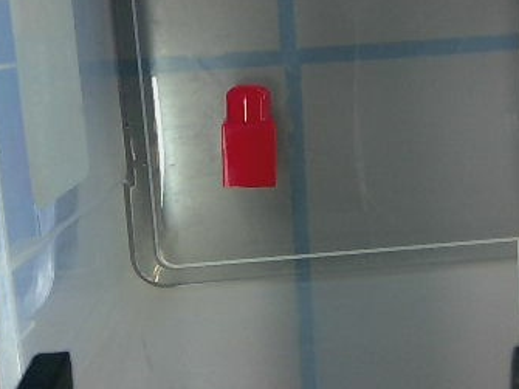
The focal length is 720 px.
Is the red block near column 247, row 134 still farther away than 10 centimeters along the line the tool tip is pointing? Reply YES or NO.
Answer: YES.
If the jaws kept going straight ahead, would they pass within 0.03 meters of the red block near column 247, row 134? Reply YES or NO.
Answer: YES.
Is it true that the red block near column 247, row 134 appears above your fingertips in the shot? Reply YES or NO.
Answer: YES.
